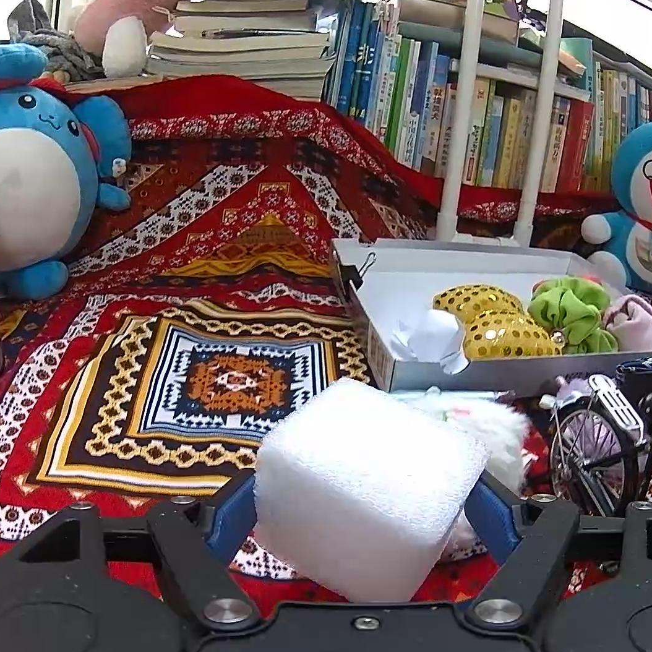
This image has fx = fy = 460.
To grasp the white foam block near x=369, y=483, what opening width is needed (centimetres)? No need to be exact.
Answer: About 6 cm
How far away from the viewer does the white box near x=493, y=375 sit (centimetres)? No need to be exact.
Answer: About 28 cm
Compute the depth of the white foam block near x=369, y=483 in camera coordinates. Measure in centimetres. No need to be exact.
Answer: About 12 cm
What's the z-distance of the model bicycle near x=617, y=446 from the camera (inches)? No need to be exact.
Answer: About 7 in
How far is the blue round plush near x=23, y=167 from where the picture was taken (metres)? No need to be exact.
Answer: About 0.27 m
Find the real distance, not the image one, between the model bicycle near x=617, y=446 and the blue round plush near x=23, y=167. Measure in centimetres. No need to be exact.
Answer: About 45 cm
